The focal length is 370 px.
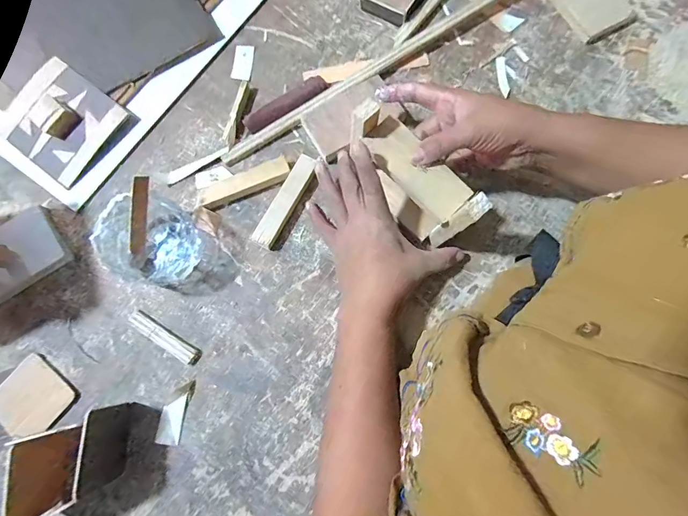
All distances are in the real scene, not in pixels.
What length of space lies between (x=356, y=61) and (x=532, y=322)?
0.369 meters

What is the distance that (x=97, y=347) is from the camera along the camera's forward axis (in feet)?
1.284

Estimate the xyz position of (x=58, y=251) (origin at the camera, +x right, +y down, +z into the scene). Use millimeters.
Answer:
(-309, -7, 404)

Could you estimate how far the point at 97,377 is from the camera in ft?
1.254

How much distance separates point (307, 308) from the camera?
394 mm

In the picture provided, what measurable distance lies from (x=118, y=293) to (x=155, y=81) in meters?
0.256

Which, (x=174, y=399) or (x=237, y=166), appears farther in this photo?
(x=237, y=166)

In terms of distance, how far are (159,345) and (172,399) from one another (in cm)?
5.6

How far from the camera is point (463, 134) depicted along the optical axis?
320mm

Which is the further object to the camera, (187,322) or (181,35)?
(181,35)

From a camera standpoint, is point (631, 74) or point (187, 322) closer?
point (187, 322)

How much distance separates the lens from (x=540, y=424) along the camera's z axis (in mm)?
164

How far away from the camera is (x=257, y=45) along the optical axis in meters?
0.461

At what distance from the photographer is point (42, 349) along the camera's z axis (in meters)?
0.388

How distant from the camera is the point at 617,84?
0.436m

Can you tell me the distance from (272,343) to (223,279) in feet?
0.284

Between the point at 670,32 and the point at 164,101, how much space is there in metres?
0.612

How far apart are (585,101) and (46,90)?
0.628 m

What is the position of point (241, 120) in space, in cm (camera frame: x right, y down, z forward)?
(-11.5, -15.5, 41.9)

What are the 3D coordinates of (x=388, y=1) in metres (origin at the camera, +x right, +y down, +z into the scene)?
(0.053, -0.305, 0.443)

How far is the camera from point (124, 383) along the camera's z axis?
0.379 meters
